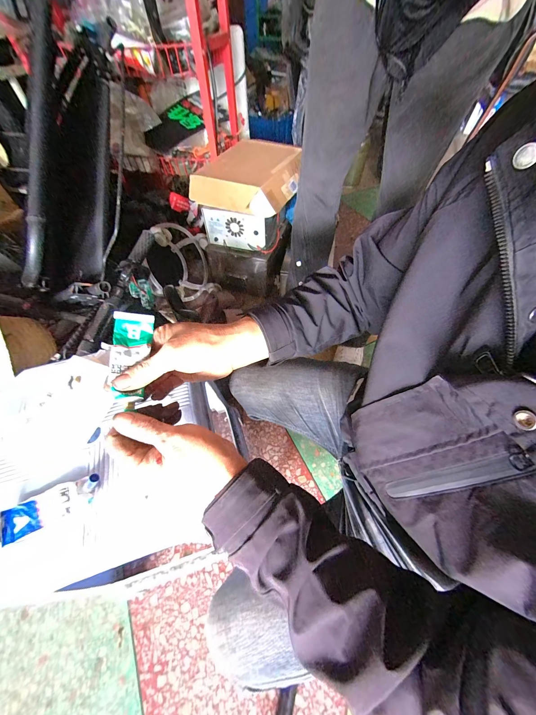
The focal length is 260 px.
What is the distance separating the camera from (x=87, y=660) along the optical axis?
1.729 ft

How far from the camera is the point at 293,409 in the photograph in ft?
1.820

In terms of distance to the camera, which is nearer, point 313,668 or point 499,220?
point 499,220

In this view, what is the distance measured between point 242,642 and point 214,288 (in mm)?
1022

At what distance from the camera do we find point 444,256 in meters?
0.215

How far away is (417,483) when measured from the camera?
0.739 ft

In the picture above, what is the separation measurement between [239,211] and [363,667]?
97.8cm

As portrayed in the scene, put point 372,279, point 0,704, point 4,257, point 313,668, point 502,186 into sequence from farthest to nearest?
1. point 4,257
2. point 0,704
3. point 372,279
4. point 313,668
5. point 502,186

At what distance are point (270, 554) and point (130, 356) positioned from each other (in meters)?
0.227

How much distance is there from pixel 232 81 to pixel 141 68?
1.114 feet

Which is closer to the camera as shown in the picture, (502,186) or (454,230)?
(502,186)

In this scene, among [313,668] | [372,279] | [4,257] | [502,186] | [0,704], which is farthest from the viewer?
[4,257]

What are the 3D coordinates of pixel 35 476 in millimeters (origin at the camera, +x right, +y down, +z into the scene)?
(-276, 142, 306)

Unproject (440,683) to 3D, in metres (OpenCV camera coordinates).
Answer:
(0.111, 0.210, 0.165)

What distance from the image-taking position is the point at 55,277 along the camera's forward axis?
2.447ft

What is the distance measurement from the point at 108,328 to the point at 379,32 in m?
0.769

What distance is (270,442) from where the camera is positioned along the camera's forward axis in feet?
2.536

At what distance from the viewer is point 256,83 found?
6.205ft

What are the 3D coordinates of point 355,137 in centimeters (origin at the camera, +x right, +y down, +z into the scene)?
(19.5, -48.6, 57.0)

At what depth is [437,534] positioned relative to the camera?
7.85 inches

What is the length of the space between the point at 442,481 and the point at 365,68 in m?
0.705

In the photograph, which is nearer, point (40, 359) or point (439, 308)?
point (439, 308)

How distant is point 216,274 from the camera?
1111 mm
